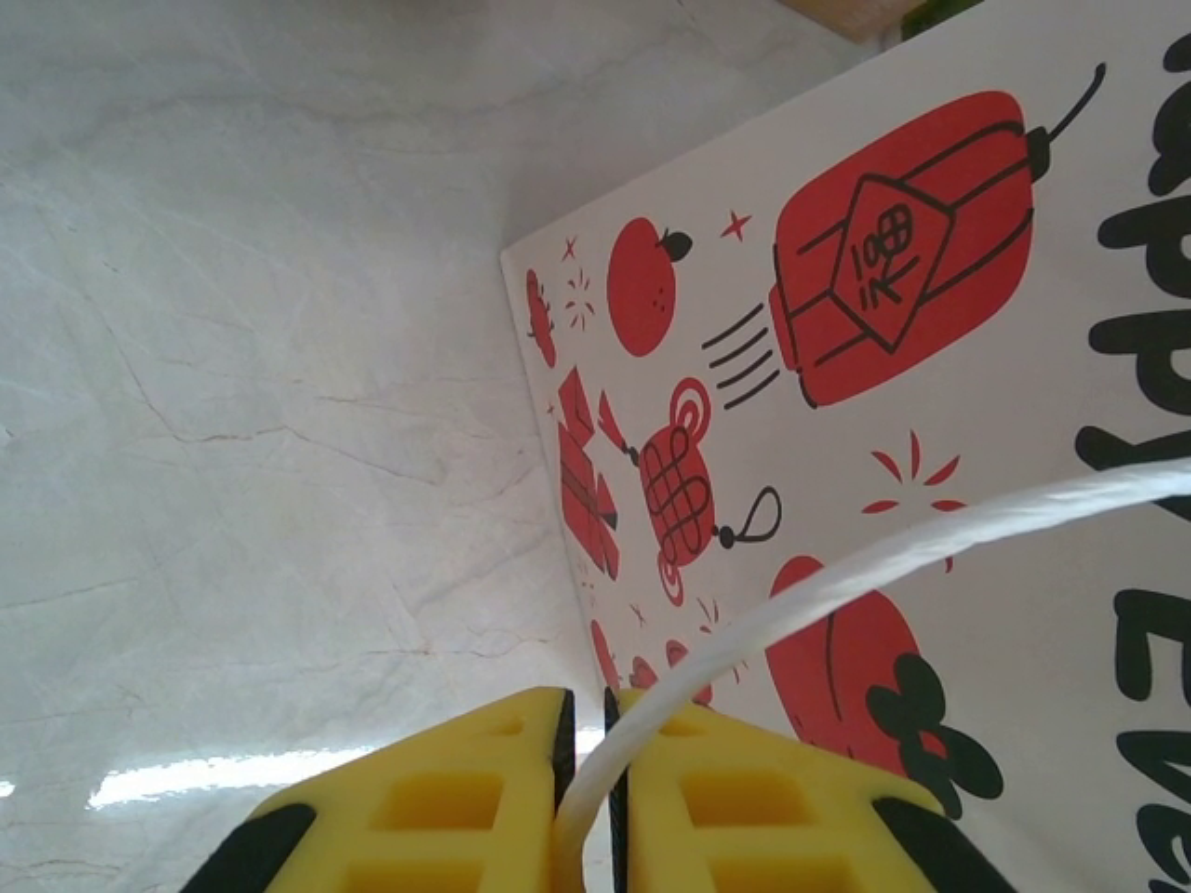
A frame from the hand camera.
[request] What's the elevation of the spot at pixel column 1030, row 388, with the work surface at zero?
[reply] Roughly 22 cm
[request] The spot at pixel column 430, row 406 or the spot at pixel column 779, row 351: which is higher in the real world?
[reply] The spot at pixel column 779, row 351
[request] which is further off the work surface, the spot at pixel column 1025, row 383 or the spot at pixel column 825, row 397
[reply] The spot at pixel column 1025, row 383
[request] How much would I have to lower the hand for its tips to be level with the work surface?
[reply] Roughly 21 cm
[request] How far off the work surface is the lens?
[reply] Roughly 29 cm
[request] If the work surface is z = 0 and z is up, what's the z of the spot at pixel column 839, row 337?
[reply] Roughly 19 cm
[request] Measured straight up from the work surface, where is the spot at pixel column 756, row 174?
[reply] Roughly 17 cm
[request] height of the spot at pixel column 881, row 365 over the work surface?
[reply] Roughly 20 cm
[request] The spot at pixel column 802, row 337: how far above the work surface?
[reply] Roughly 18 cm
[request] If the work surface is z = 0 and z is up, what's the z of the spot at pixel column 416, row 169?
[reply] Roughly 0 cm
